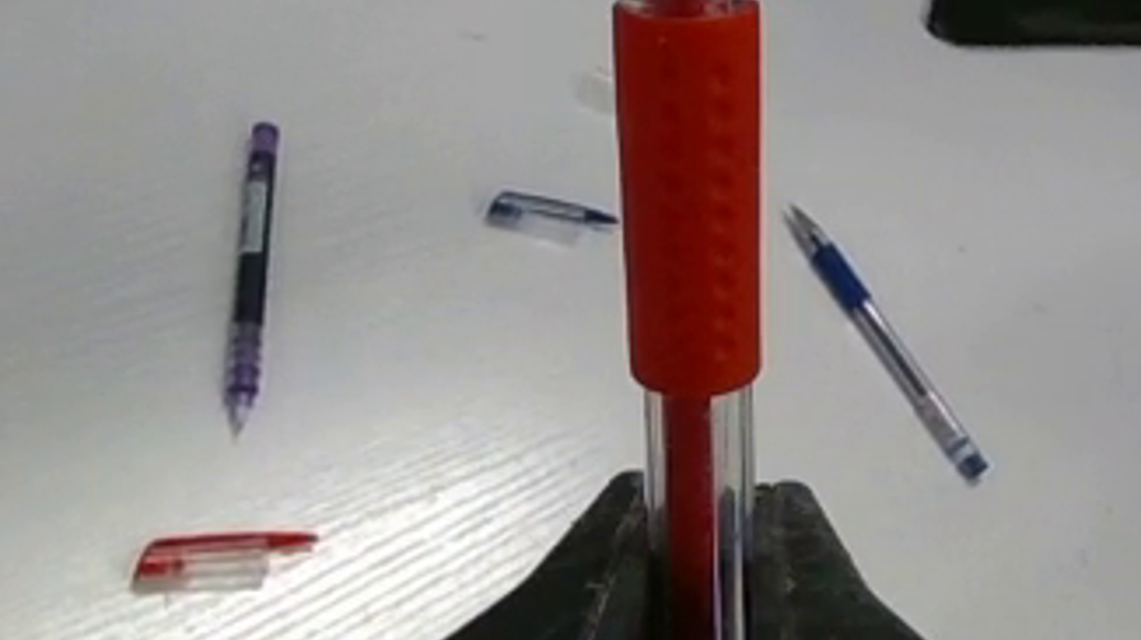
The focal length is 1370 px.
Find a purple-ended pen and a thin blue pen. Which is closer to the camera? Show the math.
Purple-ended pen: at (246, 326), depth ≈ 43.2 cm
Thin blue pen: at (831, 264), depth ≈ 56.7 cm
Comparison: 43.2 < 56.7
Answer: purple-ended pen
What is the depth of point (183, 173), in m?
0.46
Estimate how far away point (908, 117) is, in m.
0.65
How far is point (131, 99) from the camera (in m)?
0.47
